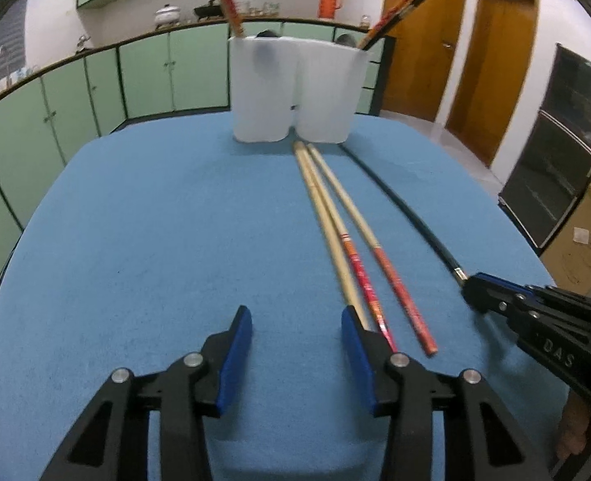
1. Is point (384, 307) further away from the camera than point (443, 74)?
No.
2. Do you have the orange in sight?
No.
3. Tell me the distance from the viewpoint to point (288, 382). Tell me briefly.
That's 11.2 cm.
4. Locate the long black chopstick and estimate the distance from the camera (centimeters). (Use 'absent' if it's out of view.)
(403, 206), 22.0 cm
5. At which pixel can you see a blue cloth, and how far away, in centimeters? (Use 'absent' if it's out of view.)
(152, 229), 17.7 cm
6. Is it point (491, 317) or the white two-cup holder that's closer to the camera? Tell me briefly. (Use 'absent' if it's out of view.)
It's point (491, 317).
